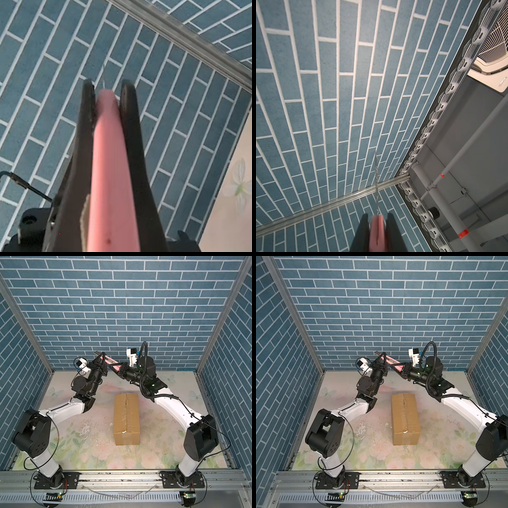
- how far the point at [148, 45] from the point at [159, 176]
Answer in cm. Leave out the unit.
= 27.9
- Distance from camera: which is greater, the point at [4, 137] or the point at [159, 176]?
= point at [159, 176]
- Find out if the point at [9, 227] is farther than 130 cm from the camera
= no
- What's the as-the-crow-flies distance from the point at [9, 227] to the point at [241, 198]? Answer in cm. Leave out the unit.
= 46.5
